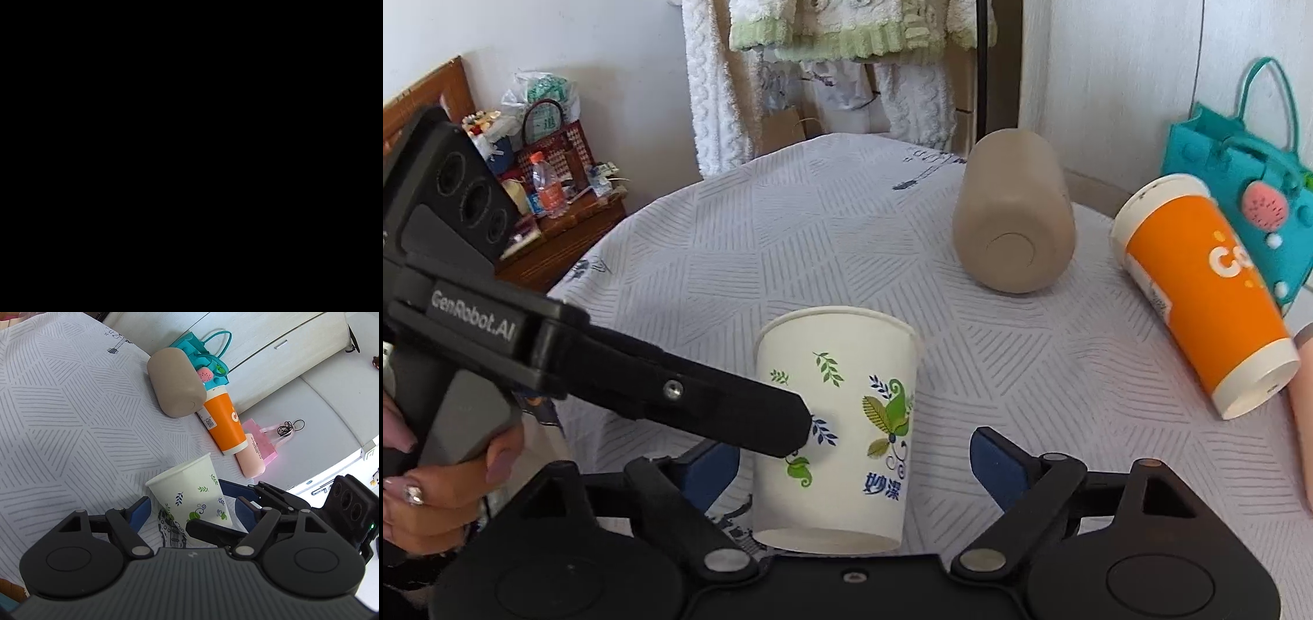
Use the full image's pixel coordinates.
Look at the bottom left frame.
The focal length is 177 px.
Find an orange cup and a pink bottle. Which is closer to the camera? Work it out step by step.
Orange cup: at (225, 421), depth ≈ 33.4 cm
Pink bottle: at (251, 456), depth ≈ 40.2 cm
Compare the depths: 33.4 < 40.2
Closer to the camera: orange cup
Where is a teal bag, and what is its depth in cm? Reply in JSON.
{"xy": [204, 357], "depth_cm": 63.4}
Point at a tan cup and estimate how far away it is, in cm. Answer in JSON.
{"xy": [175, 383], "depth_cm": 23.2}
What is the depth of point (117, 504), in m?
0.140
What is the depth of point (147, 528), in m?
0.149
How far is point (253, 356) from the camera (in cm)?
83.6
